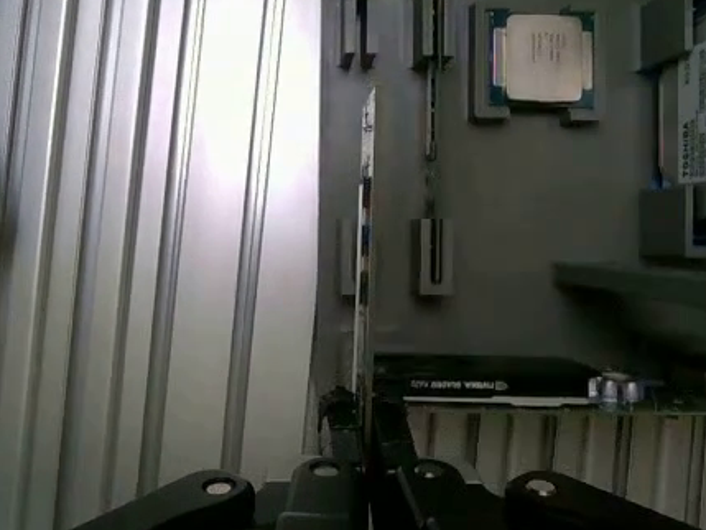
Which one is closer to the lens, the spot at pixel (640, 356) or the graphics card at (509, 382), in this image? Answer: It looks like the graphics card at (509, 382) is nearer.
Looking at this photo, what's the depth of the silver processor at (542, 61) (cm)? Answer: That's 31 centimeters.
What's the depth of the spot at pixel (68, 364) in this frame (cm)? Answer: 31 centimeters, roughly.
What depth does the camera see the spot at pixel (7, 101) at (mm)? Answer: Its depth is about 297 millimeters.
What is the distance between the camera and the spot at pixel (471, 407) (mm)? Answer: The spot at pixel (471, 407) sits about 249 millimeters away.
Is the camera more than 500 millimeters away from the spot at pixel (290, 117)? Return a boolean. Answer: False
